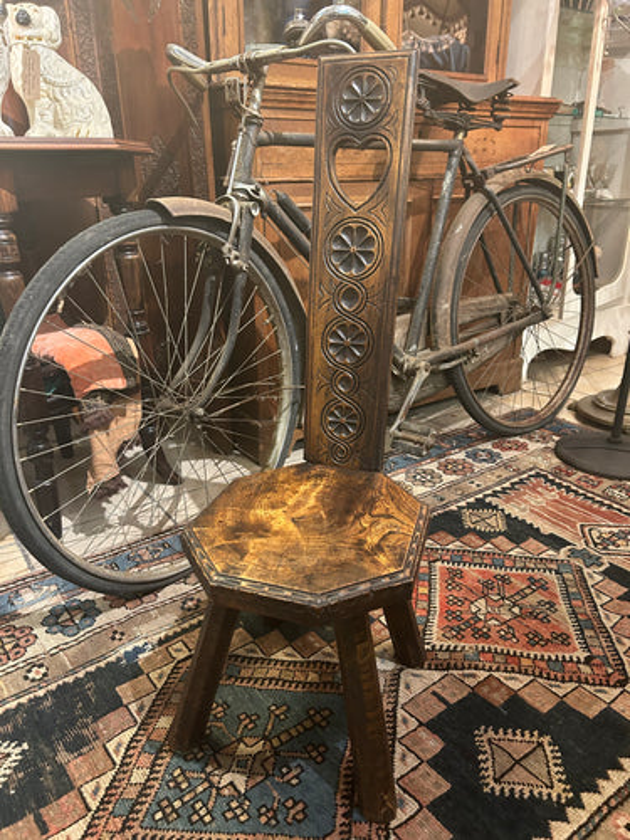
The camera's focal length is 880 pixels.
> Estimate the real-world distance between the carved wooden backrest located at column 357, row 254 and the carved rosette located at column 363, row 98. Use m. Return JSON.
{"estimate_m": 0.21}
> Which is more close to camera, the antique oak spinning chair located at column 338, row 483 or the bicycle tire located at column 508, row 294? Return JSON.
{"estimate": "antique oak spinning chair"}
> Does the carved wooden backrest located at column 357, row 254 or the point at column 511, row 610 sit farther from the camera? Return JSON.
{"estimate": "point at column 511, row 610"}
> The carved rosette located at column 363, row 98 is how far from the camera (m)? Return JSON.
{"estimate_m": 1.21}
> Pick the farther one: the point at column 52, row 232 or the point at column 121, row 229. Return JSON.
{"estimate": "point at column 52, row 232"}
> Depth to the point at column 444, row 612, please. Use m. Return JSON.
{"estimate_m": 1.49}
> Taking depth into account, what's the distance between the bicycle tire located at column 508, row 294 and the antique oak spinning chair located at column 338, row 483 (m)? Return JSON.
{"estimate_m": 1.10}
